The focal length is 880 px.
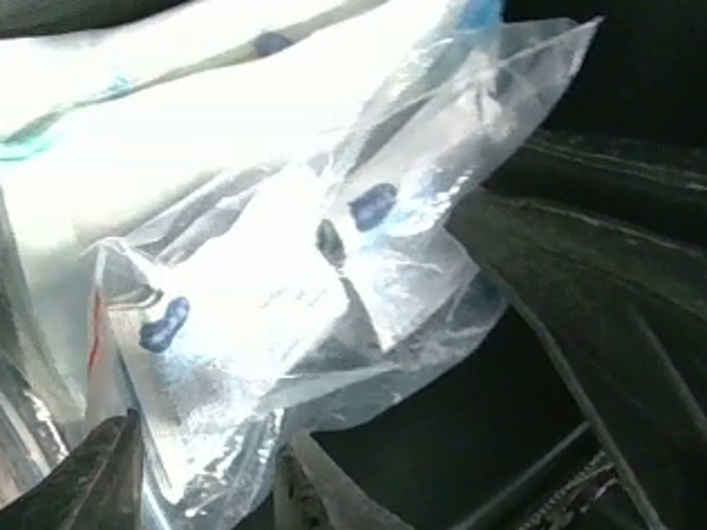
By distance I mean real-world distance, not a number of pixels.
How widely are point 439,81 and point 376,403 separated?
2.86 inches

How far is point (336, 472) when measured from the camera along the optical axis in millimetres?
114

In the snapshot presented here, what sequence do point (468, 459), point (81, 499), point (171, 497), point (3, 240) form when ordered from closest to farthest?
1. point (81, 499)
2. point (3, 240)
3. point (171, 497)
4. point (468, 459)

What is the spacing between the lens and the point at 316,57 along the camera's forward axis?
0.485ft

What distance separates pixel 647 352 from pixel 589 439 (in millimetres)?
45

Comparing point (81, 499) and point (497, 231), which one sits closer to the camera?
point (81, 499)

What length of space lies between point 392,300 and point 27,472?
0.08 metres

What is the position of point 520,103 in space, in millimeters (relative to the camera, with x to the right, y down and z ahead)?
(31, -31, 178)

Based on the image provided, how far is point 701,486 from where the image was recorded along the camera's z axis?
178 mm

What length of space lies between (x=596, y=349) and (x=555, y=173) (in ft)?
0.11

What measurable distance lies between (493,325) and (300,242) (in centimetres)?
7.3

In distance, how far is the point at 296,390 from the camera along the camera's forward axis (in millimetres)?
173

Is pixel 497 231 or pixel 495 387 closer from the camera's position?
pixel 497 231

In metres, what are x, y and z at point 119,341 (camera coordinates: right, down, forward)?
(-0.038, 0.012, 0.140)

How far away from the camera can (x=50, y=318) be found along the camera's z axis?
0.14m

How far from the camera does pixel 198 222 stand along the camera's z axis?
0.468 feet

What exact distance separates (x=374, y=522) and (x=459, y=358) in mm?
119

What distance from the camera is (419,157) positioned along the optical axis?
0.554 ft

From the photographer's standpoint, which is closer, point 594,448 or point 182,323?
point 182,323

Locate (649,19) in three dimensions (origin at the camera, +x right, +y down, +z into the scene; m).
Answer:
(0.057, -0.048, 0.185)

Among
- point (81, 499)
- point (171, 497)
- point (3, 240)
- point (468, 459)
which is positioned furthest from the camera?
point (468, 459)

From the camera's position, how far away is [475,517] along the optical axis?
0.617 feet

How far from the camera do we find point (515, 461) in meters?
0.20
